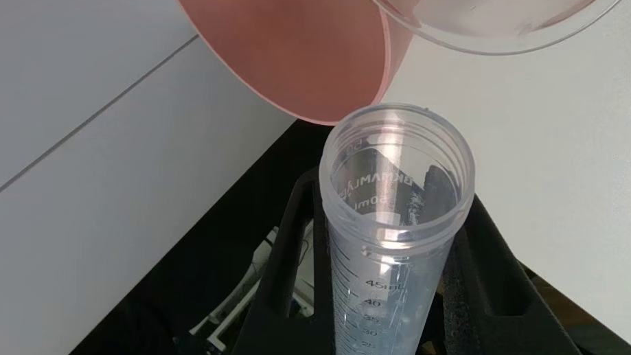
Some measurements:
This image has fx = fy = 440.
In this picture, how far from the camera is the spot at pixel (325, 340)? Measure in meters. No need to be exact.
~0.07 m

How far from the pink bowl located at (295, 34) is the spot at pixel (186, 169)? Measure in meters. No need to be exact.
~0.35 m

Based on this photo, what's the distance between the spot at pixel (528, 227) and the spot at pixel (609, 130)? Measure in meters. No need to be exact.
~0.12 m

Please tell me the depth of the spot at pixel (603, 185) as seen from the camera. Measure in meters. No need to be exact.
~0.25 m

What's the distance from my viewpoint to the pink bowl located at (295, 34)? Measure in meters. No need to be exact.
~0.28 m

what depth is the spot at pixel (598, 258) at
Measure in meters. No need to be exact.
~0.30 m

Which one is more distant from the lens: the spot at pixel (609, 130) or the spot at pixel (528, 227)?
the spot at pixel (528, 227)

